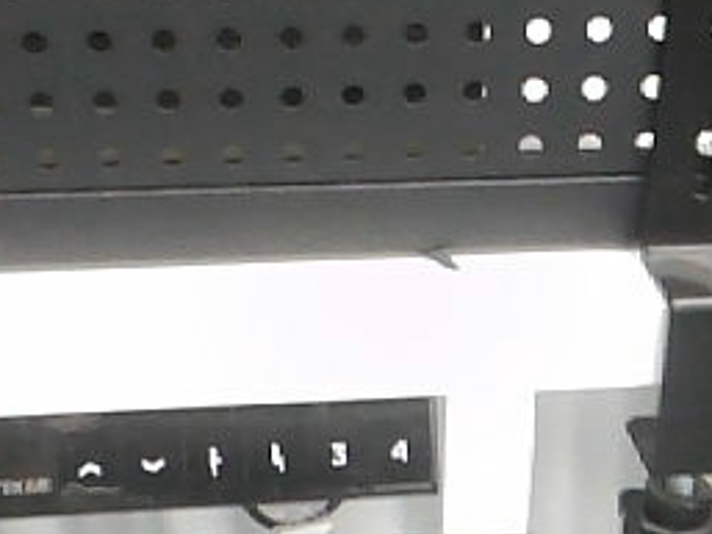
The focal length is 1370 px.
Tell me the distance from the camera to the spot at (696, 347). Answer: 14.3 inches
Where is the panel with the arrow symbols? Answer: Under a white surface's edge
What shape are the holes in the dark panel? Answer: Round
Estimate the real-world distance between point (272, 499) and the spot at (696, 347). Answer: 4.7 inches
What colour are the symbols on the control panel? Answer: The symbols are white.
what depth is point (26, 48) at Answer: 13.9 inches
